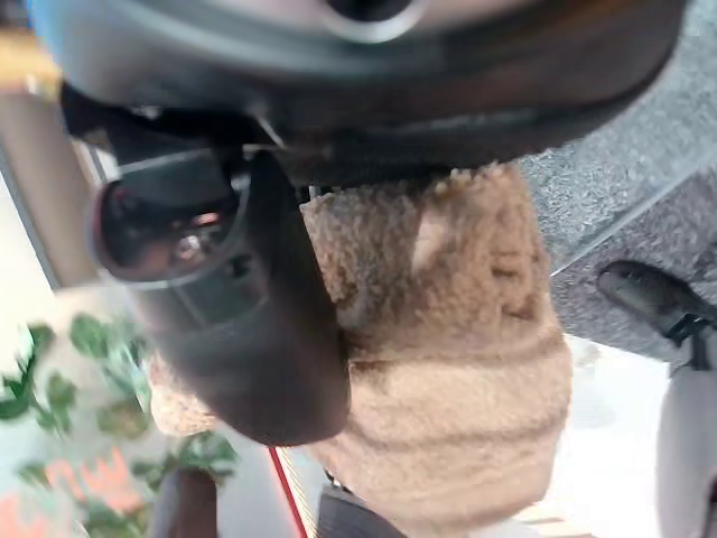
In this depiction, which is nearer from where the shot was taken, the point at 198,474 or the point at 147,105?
the point at 147,105

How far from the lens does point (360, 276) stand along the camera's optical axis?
8.0 centimetres

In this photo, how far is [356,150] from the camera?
0.063 metres

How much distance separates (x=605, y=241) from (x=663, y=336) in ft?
0.485

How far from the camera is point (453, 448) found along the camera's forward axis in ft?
0.343

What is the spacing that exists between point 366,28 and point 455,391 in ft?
0.280

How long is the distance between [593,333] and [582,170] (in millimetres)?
268

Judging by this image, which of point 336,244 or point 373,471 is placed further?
point 373,471

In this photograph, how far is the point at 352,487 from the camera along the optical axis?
0.403ft

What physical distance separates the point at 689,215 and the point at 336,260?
0.558 m

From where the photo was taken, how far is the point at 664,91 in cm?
39.9

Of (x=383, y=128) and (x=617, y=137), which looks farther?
(x=617, y=137)

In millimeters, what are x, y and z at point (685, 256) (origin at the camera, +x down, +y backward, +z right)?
(-31, -449, 436)

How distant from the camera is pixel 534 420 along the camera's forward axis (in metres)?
0.100

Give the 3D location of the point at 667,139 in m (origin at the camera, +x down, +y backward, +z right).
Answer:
(-0.173, -0.416, 0.382)

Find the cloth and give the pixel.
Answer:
(449, 360)

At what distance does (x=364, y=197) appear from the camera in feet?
0.247

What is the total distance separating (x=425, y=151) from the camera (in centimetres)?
6.2
